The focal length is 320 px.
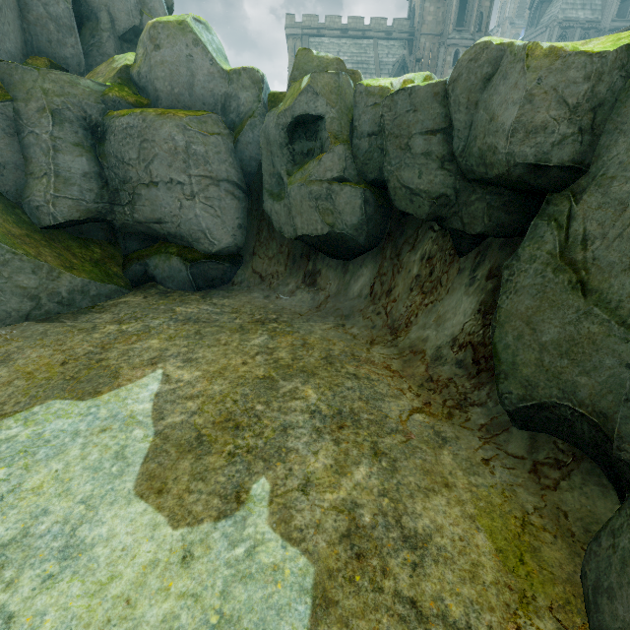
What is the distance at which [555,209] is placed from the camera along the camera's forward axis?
17.4 feet

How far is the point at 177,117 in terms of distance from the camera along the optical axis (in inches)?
395

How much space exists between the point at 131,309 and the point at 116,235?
449cm

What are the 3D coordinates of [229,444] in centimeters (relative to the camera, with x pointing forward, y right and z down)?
(533, -144, 219)

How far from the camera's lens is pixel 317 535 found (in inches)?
159

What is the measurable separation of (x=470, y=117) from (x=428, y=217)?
2.20 m

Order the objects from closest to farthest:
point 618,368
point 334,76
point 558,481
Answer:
point 618,368
point 558,481
point 334,76

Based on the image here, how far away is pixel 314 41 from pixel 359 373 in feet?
168

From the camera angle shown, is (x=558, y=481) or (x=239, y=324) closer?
(x=558, y=481)

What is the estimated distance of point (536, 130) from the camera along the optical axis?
183 inches

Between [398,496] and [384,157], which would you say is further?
[384,157]

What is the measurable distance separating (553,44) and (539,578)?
6.94m

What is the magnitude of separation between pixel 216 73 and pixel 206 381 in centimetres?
1086

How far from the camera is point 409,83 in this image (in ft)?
25.2

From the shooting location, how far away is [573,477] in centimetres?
456

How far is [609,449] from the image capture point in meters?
4.01

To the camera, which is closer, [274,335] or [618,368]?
[618,368]

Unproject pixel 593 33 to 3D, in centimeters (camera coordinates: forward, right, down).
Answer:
(4550, 4017, -4059)

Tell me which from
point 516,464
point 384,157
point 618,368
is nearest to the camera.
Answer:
point 618,368

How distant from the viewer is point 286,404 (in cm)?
628

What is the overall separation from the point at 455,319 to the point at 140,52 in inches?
535

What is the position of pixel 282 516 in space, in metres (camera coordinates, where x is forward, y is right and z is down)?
(4.25, -0.44, 2.71)

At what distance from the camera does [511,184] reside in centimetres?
541
